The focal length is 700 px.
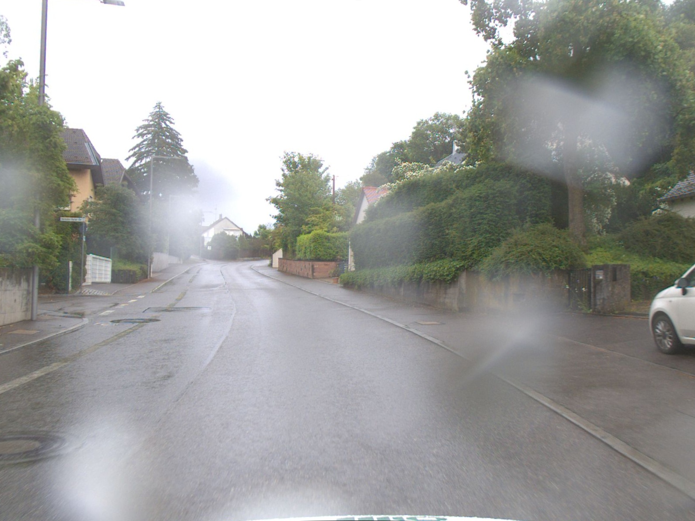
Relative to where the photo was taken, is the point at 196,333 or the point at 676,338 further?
the point at 196,333

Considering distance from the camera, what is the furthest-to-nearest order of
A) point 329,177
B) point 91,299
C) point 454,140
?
point 329,177 → point 454,140 → point 91,299

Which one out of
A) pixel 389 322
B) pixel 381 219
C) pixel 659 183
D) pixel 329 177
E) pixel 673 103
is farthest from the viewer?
pixel 329 177

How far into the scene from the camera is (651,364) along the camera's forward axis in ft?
30.6

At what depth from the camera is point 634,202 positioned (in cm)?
3974

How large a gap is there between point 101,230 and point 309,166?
1305 inches

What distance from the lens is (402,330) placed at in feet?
48.5

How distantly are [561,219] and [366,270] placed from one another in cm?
1228

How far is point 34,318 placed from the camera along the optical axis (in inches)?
701

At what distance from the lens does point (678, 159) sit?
2226 centimetres

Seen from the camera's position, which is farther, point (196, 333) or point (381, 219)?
point (381, 219)

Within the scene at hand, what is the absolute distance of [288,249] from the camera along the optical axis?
7496cm

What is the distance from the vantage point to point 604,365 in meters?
9.18

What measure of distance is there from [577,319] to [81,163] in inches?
2094

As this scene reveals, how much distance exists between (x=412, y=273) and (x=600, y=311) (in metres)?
9.77

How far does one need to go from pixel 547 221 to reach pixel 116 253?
1207 inches

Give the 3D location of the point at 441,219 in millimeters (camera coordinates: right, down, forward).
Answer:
(3196, -1324, 23871)

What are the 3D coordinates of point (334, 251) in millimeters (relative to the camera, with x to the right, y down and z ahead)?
(-956, -678, 52381)

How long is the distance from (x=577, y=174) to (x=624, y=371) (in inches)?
476

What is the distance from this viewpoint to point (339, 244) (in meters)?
52.4

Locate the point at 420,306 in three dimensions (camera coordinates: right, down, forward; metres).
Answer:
(2.27, 1.37, 21.85)

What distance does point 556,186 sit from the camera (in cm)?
2214
